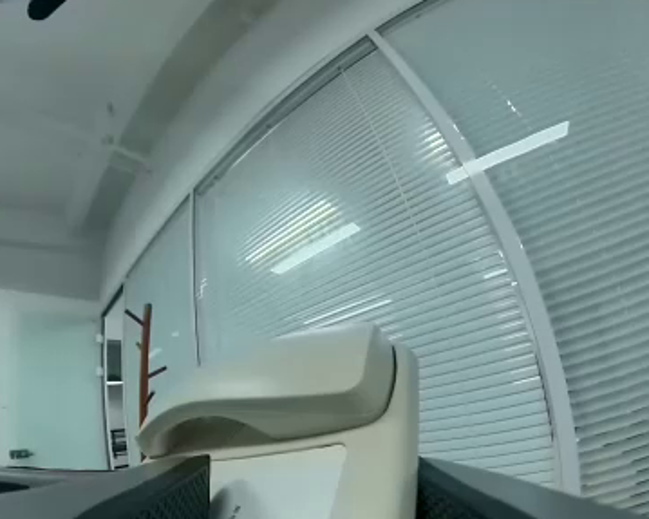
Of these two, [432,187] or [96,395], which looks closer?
[432,187]

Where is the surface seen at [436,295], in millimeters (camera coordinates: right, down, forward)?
(236, 69, 553)

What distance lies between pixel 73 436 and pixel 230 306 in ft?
7.711

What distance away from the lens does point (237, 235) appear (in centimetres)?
104.1

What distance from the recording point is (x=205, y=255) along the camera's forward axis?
45.62 inches

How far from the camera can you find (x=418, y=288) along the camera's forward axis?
1.906 feet

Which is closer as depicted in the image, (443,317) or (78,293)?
(443,317)

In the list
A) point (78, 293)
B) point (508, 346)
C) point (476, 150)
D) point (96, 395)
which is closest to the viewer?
point (508, 346)

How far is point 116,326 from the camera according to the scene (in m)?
2.351

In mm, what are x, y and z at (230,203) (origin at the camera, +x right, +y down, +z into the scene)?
(-396, -249, 1149)

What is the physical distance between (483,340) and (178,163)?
6.167 feet

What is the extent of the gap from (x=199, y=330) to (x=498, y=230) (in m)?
1.065

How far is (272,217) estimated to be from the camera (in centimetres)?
94.5

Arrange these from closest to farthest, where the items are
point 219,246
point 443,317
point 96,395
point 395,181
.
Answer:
point 443,317, point 395,181, point 219,246, point 96,395

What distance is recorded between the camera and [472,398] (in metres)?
0.441

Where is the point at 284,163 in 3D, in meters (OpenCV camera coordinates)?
(-0.140, -0.351, 0.999)

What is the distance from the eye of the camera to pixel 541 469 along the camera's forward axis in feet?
1.053

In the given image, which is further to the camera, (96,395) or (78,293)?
(78,293)

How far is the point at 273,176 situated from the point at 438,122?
0.584m

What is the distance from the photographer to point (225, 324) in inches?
36.93

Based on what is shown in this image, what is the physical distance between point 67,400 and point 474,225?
3108 millimetres

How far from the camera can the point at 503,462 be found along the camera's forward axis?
36.3cm

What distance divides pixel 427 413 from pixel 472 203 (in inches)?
17.83
